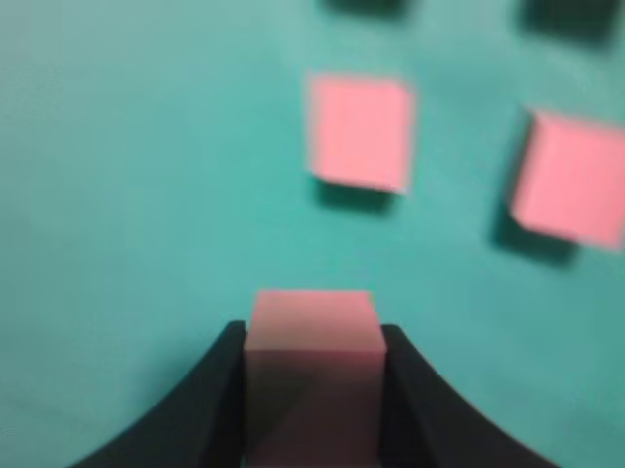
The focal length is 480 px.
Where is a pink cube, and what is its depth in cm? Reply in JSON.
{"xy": [315, 348], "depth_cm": 9.6}
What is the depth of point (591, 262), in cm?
17.7
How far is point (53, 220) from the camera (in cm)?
23.8
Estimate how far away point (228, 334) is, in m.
0.107
